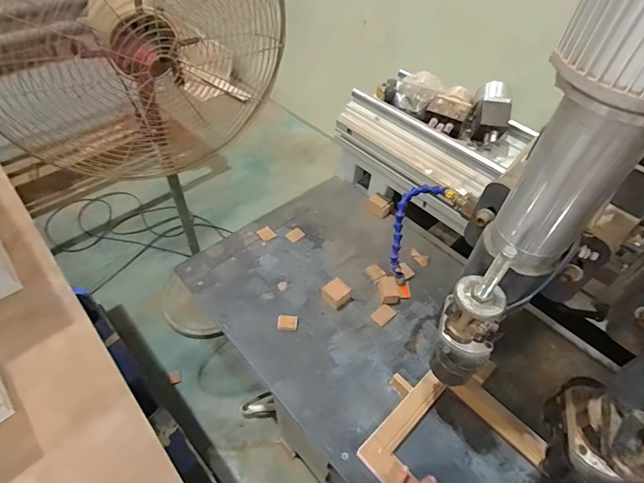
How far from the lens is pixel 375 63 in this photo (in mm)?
2418

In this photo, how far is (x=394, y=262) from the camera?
0.63 meters

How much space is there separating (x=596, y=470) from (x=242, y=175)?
209.7 centimetres

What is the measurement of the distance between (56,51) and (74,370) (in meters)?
1.62

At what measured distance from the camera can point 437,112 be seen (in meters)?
0.88

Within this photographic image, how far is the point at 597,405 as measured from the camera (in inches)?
18.66

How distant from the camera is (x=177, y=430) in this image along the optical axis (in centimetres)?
125.0

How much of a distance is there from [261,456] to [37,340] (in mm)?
918

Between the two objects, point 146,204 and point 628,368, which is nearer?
point 628,368

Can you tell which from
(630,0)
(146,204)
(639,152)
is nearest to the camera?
(630,0)

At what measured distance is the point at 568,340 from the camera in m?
0.84

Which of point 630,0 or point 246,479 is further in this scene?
point 246,479

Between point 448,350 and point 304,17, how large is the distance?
7.818ft

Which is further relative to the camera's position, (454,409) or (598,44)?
(454,409)

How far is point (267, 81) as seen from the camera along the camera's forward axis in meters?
1.07

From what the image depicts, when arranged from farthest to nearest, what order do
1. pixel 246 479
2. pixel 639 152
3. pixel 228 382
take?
pixel 228 382, pixel 246 479, pixel 639 152

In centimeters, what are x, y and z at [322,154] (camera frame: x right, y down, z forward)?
(0.0, -62.3, 269.4)

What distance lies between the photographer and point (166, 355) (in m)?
1.53

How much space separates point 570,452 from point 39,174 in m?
2.84

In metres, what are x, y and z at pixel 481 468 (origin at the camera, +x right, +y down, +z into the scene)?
(0.277, 0.393, 0.652)

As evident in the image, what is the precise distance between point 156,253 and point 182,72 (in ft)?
3.95

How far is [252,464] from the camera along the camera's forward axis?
1316 millimetres

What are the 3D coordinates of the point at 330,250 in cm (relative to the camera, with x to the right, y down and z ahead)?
(2.2, 2.2, 94.9)
